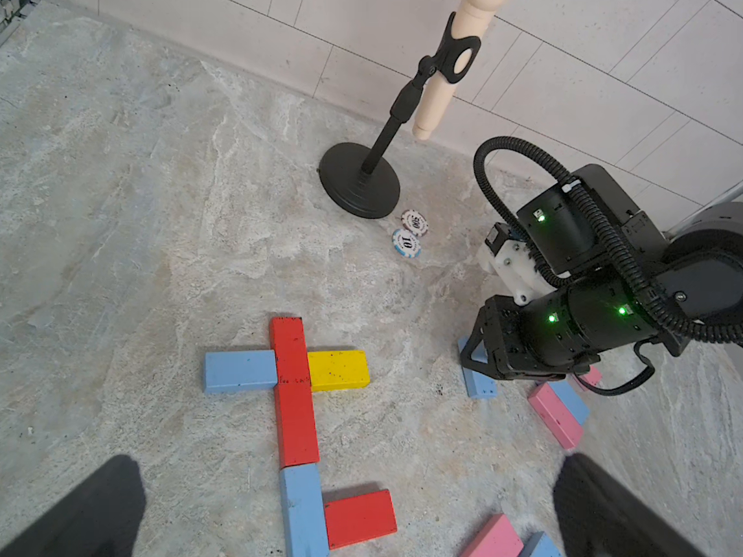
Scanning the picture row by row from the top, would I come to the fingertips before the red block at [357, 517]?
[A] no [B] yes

B

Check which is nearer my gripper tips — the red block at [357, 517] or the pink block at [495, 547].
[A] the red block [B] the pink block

A

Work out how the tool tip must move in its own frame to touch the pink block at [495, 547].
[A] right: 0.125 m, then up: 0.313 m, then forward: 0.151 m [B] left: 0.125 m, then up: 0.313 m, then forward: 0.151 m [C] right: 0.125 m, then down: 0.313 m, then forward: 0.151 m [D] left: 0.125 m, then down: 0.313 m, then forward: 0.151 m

C

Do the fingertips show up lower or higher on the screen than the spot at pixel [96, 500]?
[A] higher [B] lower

A

